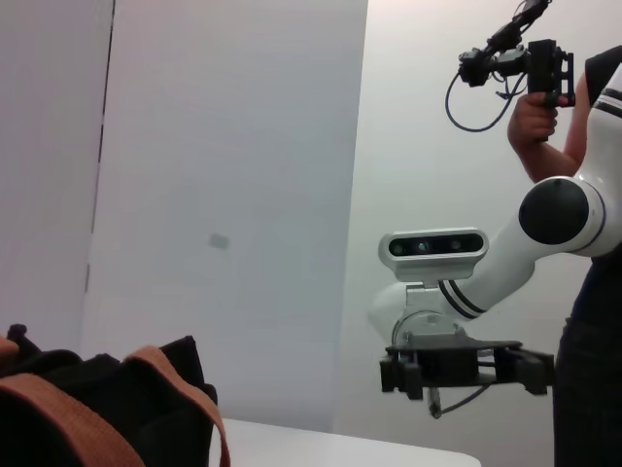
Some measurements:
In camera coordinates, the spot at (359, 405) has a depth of 230.4 cm.
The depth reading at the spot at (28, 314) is 81.5 cm.
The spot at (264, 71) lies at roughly 92.1 cm from the camera.
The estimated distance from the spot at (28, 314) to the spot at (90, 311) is 13.5 cm.
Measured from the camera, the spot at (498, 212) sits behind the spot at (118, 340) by 126.4 cm.
